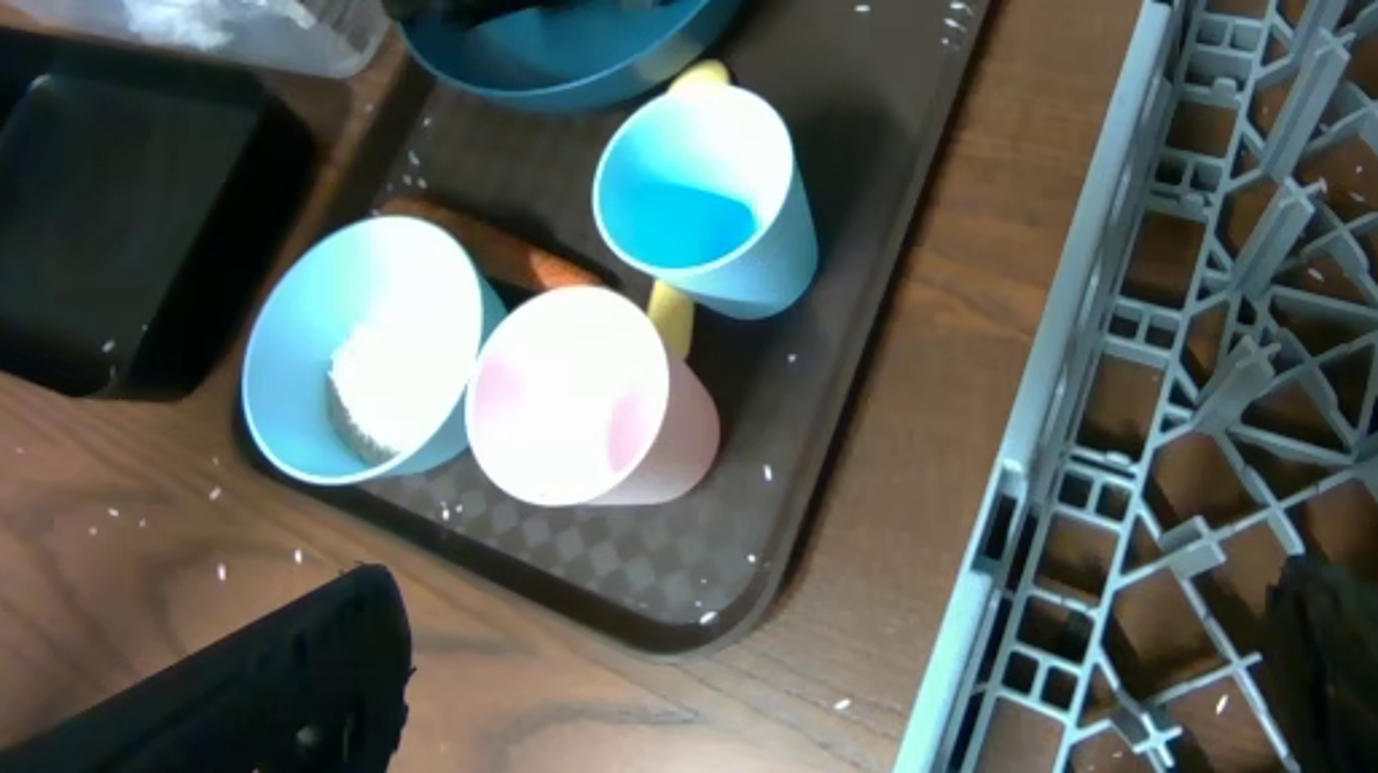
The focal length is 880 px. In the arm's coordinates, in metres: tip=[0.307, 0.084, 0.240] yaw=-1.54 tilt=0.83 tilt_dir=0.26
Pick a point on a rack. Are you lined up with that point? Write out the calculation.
Rack: pixel (1365, 242)
Where the gripper would land if lowered straight down: (956, 649)
Error right in the image ~ 0.154 m
Error up in the image ~ 0.145 m
Image right, in the arm's axes = (cos(yaw), sin(yaw)) = (cos(-1.54), sin(-1.54)) = (0.031, -1.000)
Image up, in the arm's axes = (-sin(yaw), cos(yaw)) = (1.000, 0.031)
Move = error right * image right + error up * image up = 0.154 * (0.031, -1.000) + 0.145 * (1.000, 0.031) = (0.150, -0.150) m
Target = tip + move = (0.307, 0.084) + (0.150, -0.150) = (0.457, -0.066) m
Distance to move = sqrt(0.150**2 + (-0.150)**2) = 0.212 m
Lined up (within 0.02 m)? 0.212 >= 0.02, so no
